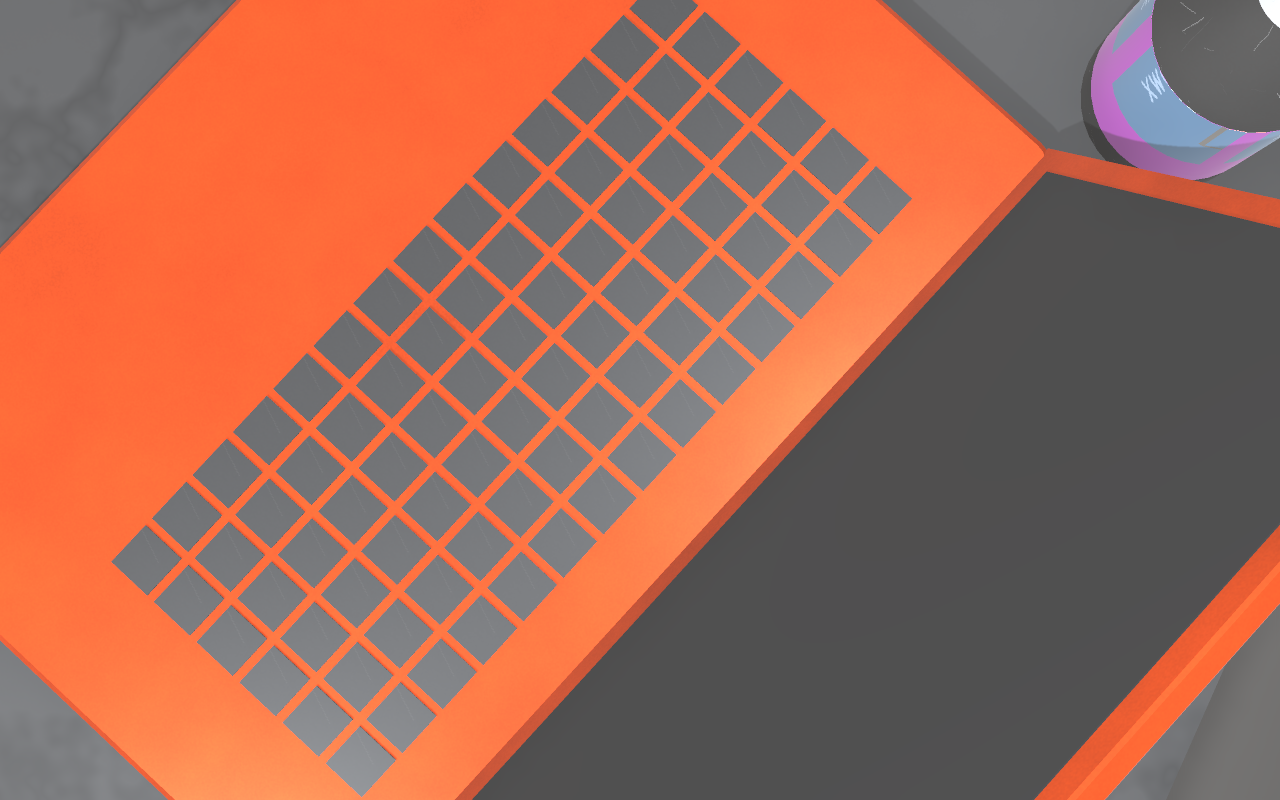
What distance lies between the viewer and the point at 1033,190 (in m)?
0.609

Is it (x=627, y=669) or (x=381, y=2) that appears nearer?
(x=627, y=669)

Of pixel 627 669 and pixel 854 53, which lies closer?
pixel 627 669

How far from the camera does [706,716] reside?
536 mm

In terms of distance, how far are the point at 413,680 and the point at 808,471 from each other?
0.471 feet

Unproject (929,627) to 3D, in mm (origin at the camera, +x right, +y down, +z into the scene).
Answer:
(75, 59, 492)

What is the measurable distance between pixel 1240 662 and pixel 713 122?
0.244 m

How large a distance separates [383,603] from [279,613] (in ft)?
0.110

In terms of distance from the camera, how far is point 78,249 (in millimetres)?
618

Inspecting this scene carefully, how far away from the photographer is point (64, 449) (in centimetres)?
61.3

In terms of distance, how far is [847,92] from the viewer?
0.622m

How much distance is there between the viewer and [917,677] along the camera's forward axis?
0.482 m

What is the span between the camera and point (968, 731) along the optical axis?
17.88 inches

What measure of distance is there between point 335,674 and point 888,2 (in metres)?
0.288

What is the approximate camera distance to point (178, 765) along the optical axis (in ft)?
1.989

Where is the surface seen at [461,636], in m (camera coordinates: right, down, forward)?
(-0.057, 0.076, 0.608)

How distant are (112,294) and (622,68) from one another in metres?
0.182

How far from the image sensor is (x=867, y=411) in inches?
23.15

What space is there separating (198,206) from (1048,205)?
27.4 cm

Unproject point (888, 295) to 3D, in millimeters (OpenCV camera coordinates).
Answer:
(81, -34, 617)
